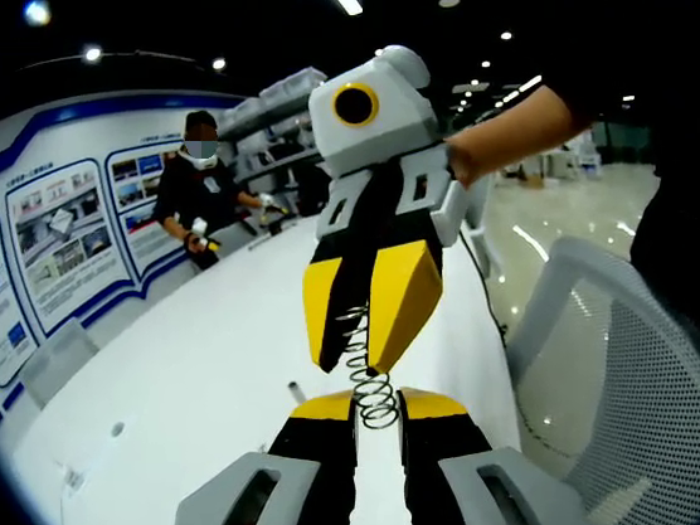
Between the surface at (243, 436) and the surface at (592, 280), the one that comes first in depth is the surface at (592, 280).
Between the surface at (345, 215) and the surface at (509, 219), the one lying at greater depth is the surface at (509, 219).
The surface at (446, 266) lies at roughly 0.563 metres from the camera.
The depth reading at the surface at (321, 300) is 0.107 metres.
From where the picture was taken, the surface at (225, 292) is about 0.797 metres away.
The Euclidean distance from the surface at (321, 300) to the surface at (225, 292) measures 0.797 metres.
